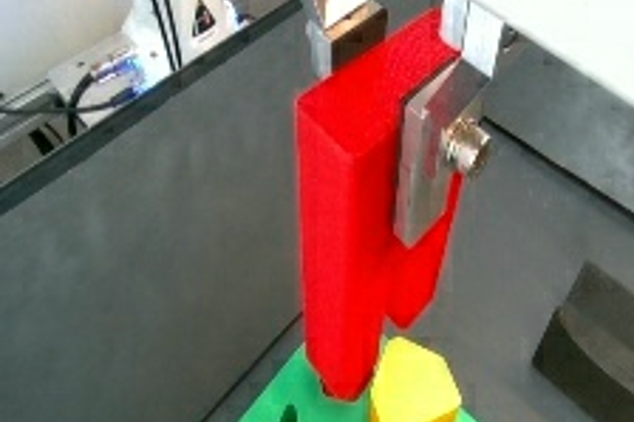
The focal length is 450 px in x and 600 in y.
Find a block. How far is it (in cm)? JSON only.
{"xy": [417, 397], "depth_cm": 33.7}
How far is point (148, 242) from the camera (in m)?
0.399
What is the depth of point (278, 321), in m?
0.473
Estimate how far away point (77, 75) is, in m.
0.704
